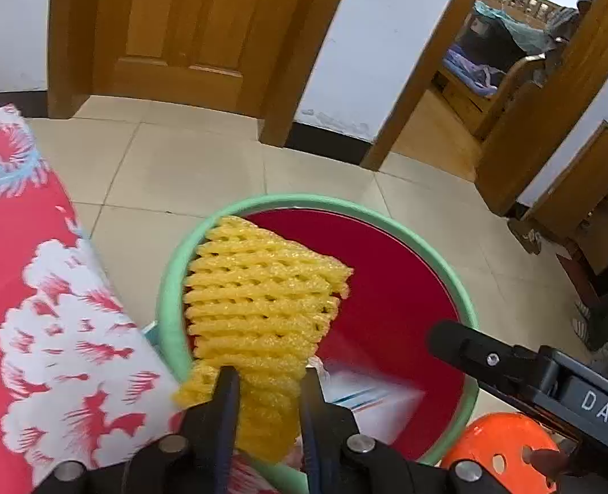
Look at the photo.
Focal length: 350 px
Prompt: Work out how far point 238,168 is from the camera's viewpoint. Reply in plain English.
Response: The z-distance from the camera to point 238,168 is 47.0 inches.

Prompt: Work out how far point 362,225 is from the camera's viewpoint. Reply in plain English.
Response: The z-distance from the camera to point 362,225 is 12.7 inches.

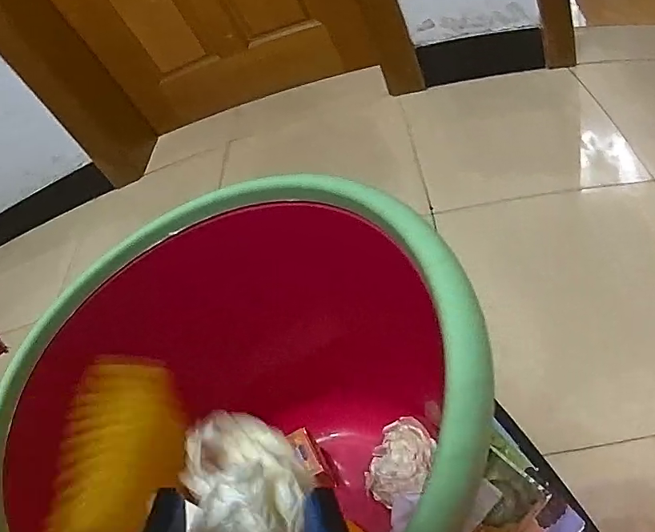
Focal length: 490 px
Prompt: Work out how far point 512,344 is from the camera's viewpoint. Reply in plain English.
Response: The z-distance from the camera to point 512,344 is 28.8 inches.

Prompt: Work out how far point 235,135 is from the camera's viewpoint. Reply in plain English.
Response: The z-distance from the camera to point 235,135 is 55.5 inches.

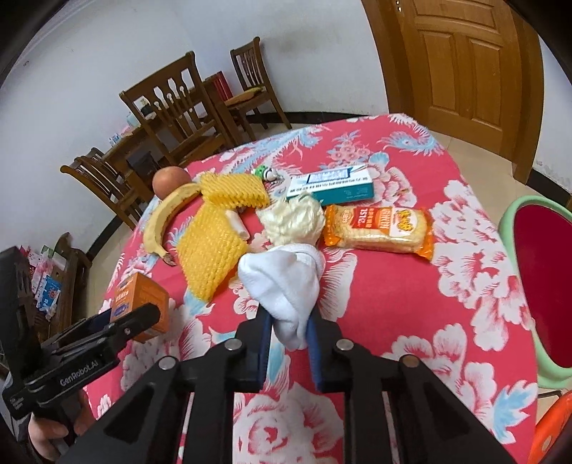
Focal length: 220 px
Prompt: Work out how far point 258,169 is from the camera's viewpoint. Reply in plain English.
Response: The z-distance from the camera to point 258,169 is 11.6 inches.

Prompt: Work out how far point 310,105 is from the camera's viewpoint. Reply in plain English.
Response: The z-distance from the camera to point 310,105 is 59.7 inches.

